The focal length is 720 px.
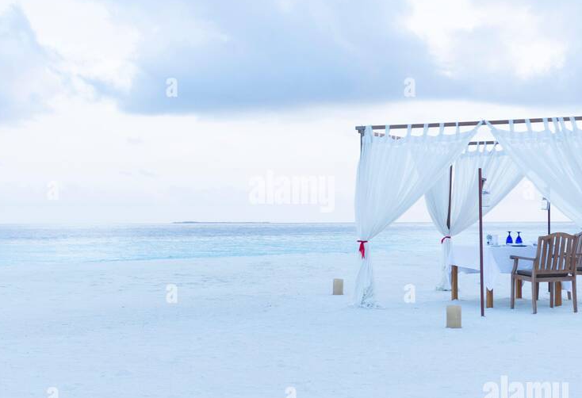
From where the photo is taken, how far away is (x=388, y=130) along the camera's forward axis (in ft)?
28.4

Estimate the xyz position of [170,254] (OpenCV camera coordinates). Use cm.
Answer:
(-502, 229, 3001)

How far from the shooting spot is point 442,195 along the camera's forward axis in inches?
411

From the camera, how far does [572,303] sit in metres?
8.52

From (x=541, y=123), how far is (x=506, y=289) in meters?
3.91

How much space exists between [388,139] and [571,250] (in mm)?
2447

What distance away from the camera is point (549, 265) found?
808 cm

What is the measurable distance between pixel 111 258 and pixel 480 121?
20085 mm

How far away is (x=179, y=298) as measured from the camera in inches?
394

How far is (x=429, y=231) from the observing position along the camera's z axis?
6071 centimetres

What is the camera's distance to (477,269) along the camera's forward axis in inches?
342

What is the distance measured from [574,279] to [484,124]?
1996mm

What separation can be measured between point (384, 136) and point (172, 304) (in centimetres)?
341

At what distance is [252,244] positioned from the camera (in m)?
38.7

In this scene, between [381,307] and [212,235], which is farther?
[212,235]

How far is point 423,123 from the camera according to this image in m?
8.35

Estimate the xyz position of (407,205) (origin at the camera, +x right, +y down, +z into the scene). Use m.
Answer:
(1.36, 0.08, 8.53)

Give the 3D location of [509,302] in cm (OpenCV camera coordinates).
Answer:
(278, 132, 919)

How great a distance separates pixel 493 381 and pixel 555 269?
3.81m
